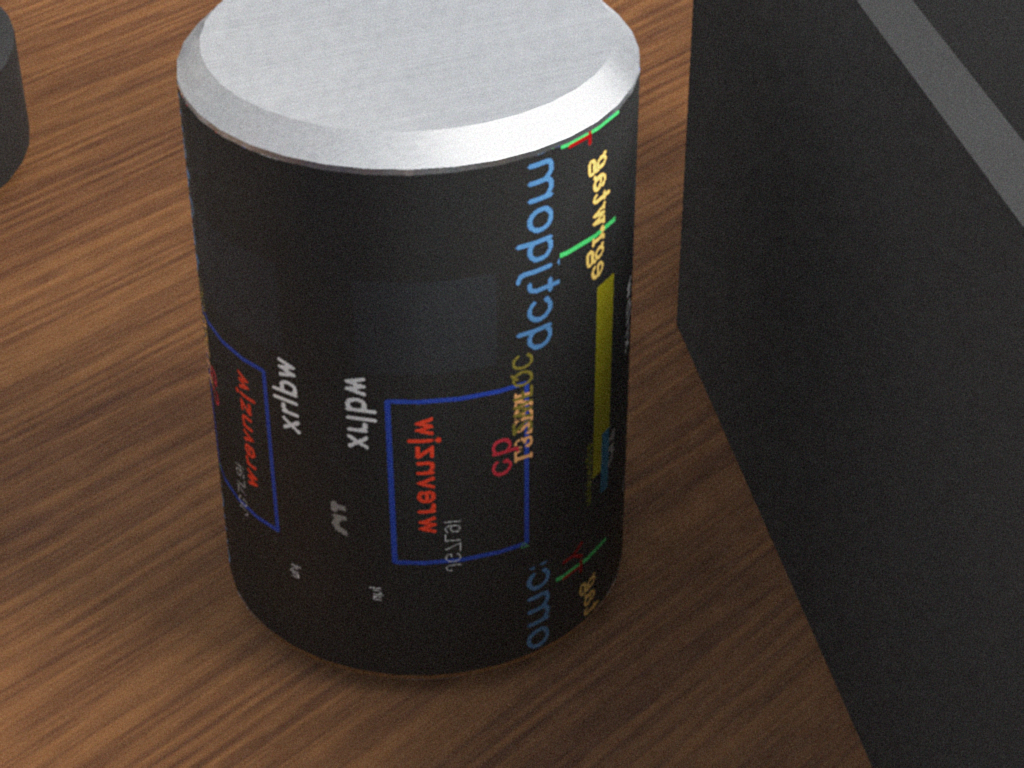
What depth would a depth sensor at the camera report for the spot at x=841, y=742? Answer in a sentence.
Its depth is about 354mm.

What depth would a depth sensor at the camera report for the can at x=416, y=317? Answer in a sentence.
Its depth is about 316mm.

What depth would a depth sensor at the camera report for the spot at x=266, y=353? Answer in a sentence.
Its depth is about 330mm.

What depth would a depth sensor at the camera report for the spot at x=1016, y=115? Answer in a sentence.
Its depth is about 431mm.

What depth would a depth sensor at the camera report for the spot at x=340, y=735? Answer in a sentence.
Its depth is about 355mm.

